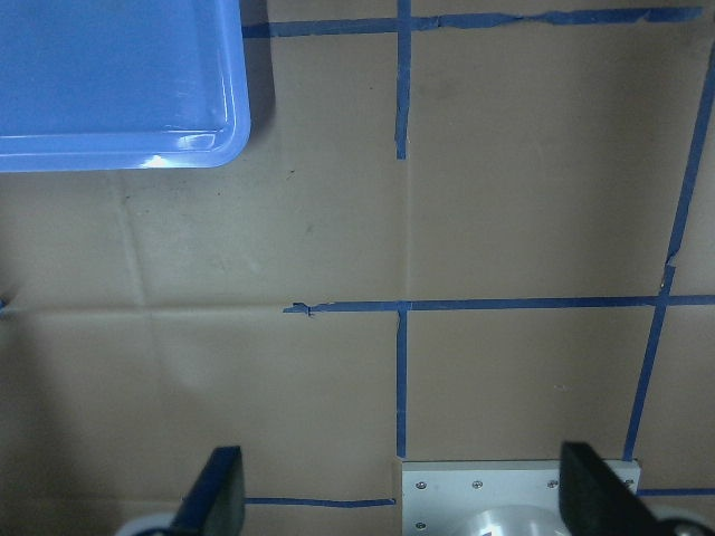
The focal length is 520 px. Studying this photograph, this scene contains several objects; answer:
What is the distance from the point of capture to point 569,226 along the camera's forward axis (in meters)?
0.453

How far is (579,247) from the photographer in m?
0.460

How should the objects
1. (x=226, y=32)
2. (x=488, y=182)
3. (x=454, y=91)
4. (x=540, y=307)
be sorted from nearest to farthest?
(x=226, y=32)
(x=454, y=91)
(x=488, y=182)
(x=540, y=307)

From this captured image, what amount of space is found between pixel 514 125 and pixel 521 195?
60 millimetres

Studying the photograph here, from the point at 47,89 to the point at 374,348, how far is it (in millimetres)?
359

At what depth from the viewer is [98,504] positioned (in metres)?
0.606

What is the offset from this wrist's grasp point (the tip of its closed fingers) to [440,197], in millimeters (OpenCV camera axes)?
(57, -118, 285)

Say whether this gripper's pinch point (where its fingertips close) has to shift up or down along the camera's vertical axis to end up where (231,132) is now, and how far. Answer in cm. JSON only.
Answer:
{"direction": "up", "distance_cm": 16.3}

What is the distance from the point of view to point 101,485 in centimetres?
59.4

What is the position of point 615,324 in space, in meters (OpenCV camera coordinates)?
(0.241, 0.053, 0.491)

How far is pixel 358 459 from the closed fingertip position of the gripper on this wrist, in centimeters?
43.4

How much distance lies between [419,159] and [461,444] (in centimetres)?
31.1

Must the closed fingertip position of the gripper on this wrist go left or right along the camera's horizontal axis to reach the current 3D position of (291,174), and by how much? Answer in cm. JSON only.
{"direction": "left", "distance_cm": 7.0}

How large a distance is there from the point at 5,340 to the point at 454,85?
0.493 m

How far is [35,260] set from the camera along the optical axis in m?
0.481

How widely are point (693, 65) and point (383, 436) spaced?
1.429ft

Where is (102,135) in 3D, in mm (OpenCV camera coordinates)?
(-213, -110, 429)

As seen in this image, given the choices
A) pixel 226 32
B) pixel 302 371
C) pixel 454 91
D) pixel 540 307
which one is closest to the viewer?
pixel 226 32

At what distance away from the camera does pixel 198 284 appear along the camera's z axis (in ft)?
1.596

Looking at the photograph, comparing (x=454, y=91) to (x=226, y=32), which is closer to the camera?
(x=226, y=32)

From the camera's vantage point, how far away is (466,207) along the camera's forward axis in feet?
1.470

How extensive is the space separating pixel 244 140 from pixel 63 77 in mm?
157

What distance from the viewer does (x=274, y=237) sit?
18.30 inches

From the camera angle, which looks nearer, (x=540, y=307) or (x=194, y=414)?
(x=540, y=307)

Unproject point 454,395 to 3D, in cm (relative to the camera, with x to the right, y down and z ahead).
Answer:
(9.6, 13.0, 52.9)

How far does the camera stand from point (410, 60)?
40.2 cm

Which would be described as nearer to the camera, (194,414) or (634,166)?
(634,166)
